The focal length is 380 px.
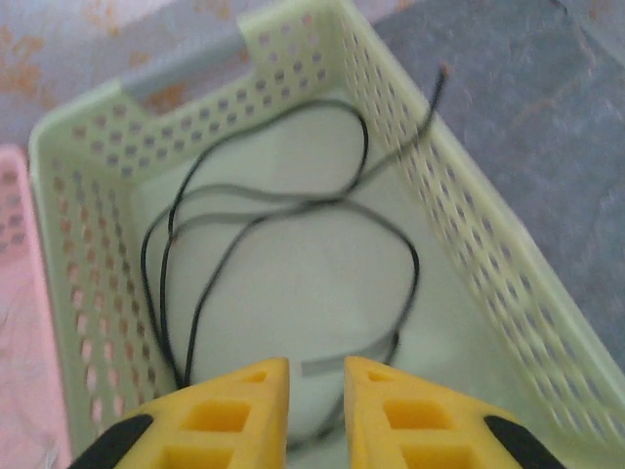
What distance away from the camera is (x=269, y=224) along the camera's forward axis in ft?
0.877

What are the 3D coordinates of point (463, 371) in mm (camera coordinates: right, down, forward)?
(83, 79, 213)

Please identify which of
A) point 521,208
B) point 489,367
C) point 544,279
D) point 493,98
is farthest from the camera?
point 493,98

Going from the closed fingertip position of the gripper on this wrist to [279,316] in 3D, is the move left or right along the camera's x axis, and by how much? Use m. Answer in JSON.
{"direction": "left", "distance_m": 0.024}

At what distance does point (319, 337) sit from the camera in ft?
0.768

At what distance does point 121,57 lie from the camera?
0.879ft

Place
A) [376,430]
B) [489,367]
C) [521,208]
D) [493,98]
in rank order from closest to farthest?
[376,430]
[489,367]
[521,208]
[493,98]

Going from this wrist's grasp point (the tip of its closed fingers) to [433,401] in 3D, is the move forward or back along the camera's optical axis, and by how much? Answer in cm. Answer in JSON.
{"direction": "back", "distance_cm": 2.4}

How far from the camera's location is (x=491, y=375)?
0.688 ft

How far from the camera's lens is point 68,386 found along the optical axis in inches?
6.70

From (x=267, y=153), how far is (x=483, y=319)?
0.609ft

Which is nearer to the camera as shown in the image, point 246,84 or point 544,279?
point 544,279

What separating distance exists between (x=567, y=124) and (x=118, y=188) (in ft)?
1.064

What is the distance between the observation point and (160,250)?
27.6 cm

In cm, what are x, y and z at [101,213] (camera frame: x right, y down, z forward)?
(-14.5, -1.2, 25.5)

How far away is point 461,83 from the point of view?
0.931 feet

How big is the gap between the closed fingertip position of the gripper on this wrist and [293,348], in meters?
0.147

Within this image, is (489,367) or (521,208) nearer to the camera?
(489,367)

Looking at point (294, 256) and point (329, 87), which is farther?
point (329, 87)

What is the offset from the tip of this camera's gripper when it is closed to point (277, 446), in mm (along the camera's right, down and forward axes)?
(-8, 5, -22)

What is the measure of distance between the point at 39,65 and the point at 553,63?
35.7 centimetres

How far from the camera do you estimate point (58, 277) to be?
195 mm

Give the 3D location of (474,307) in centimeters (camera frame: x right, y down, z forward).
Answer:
(9.2, 4.4, 22.2)

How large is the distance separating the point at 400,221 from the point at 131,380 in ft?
0.607

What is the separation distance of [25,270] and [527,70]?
0.407 metres

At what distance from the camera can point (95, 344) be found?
0.196 m

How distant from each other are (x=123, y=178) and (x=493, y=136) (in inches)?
10.68
